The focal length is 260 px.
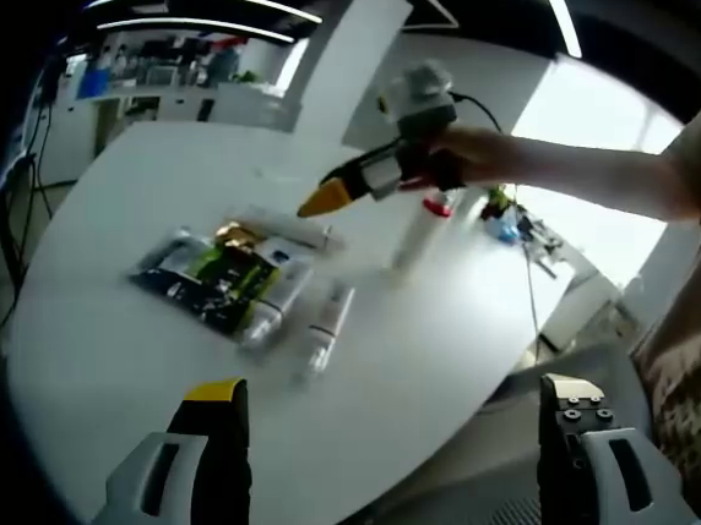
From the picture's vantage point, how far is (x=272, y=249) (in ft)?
1.11

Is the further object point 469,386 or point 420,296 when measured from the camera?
point 420,296

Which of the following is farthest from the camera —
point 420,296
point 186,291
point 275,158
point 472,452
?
point 275,158

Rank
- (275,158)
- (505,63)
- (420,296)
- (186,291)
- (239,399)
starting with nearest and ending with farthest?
(239,399) → (186,291) → (420,296) → (275,158) → (505,63)

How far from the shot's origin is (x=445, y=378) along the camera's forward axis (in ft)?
0.85

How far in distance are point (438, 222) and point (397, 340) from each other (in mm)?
165

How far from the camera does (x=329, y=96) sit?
2373mm

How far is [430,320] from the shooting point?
33.7 cm

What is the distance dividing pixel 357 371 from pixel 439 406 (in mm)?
93

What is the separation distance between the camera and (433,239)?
1.146 feet

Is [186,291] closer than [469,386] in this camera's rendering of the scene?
Yes

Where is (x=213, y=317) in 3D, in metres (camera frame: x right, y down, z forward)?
(-0.132, 0.051, 0.220)

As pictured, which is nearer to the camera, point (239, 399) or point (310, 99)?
point (239, 399)

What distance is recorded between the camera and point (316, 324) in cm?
23.1

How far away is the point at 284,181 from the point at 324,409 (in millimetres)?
489

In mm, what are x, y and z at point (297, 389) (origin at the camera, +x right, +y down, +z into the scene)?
(-48, 106, 198)

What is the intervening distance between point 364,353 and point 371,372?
24 millimetres

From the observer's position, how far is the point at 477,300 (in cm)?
42.9

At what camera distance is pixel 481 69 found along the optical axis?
191.3 cm

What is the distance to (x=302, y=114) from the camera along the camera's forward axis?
7.842 feet

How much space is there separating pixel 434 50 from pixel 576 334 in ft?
11.19

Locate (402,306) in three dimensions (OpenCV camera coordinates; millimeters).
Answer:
(70, 59, 341)

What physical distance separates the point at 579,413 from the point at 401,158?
9.37 inches
